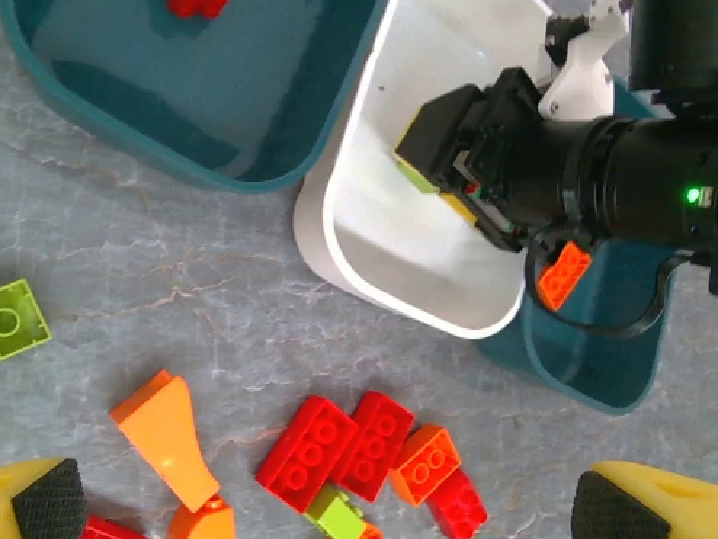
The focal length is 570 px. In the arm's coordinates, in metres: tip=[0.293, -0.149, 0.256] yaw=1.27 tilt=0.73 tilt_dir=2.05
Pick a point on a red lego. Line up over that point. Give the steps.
Red lego: at (294, 471)
Where the gripper would land: (85, 359)
Gap right in the image: about 0.115 m
Gap up in the image: about -0.073 m
Image right, in the arm's axes = (cos(yaw), sin(yaw)) = (cos(1.27), sin(1.27)) = (0.296, 0.955)
Image up, in the arm's axes = (-sin(yaw), cos(yaw)) = (-0.955, 0.296)
Move = gap right * image right + gap up * image up = 0.115 * (0.296, 0.955) + (-0.073) * (-0.955, 0.296) = (0.104, 0.088) m
New position = tip + move = (0.293, -0.149) + (0.104, 0.088) = (0.397, -0.061) m
Length of the move = sqrt(0.104^2 + 0.088^2) = 0.136 m
Lined up before the move (within 0.02 m)? 0.136 >= 0.02, so no
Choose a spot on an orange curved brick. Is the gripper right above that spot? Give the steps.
Orange curved brick: at (156, 419)
Where the gripper would land: (85, 359)
Gap right in the image: about 0.029 m
Gap up in the image: about -0.030 m
Image right, in the arm's axes = (cos(yaw), sin(yaw)) = (cos(1.27), sin(1.27)) = (0.296, 0.955)
Image up, in the arm's axes = (-sin(yaw), cos(yaw)) = (-0.955, 0.296)
Move = gap right * image right + gap up * image up = 0.029 * (0.296, 0.955) + (-0.030) * (-0.955, 0.296) = (0.037, 0.019) m
New position = tip + move = (0.293, -0.149) + (0.037, 0.019) = (0.330, -0.130) m
Length of the move = sqrt(0.037^2 + 0.019^2) = 0.042 m
Lined up (within 0.02 m)? 0.042 >= 0.02, so no
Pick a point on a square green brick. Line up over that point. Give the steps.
Square green brick: at (3, 324)
Where the gripper would land: (85, 359)
Gap right in the image: about -0.039 m
Gap up in the image: about 0.020 m
Image right, in the arm's axes = (cos(yaw), sin(yaw)) = (cos(1.27), sin(1.27)) = (0.296, 0.955)
Image up, in the arm's axes = (-sin(yaw), cos(yaw)) = (-0.955, 0.296)
Move = gap right * image right + gap up * image up = -0.039 * (0.296, 0.955) + 0.020 * (-0.955, 0.296) = (-0.031, -0.031) m
New position = tip + move = (0.293, -0.149) + (-0.031, -0.031) = (0.262, -0.180) m
Length of the move = sqrt((-0.031)^2 + (-0.031)^2) = 0.044 m
Lined up before the move (within 0.02 m)? 0.044 >= 0.02, so no
